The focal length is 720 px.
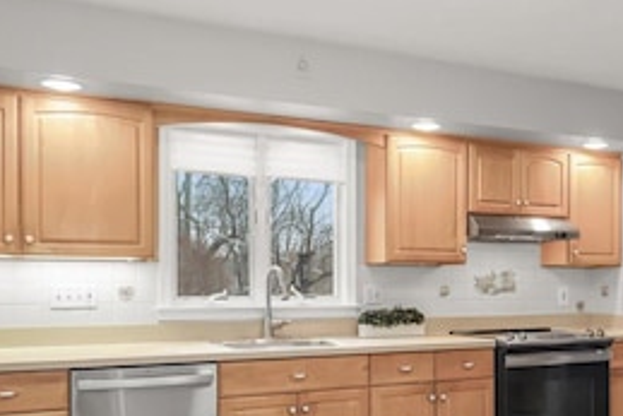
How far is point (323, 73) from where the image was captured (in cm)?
389

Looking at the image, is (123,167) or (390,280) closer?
(123,167)

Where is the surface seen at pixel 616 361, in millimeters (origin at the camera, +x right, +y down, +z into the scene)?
(1960, 984, 4324)

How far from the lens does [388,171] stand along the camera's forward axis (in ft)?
14.2

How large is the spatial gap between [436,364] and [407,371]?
0.18m

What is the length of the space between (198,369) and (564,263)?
8.50ft

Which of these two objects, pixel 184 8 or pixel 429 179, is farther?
pixel 429 179

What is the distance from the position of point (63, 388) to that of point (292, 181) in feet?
5.87

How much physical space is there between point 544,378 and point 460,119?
5.28ft

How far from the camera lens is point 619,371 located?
4.32 m

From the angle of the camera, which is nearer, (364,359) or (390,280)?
(364,359)

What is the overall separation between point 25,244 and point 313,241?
1601 millimetres

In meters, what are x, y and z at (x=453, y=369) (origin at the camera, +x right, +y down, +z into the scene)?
(0.81, 0.92, 3.97)

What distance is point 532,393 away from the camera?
13.3ft

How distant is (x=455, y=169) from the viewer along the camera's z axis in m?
4.47

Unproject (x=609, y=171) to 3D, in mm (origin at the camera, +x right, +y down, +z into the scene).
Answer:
(2110, -259, 4875)

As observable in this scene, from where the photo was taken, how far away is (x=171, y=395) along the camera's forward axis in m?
3.48

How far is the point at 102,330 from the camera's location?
13.0 ft

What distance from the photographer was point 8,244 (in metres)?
3.63

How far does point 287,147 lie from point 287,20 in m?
1.03

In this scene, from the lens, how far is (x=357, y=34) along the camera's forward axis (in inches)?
149
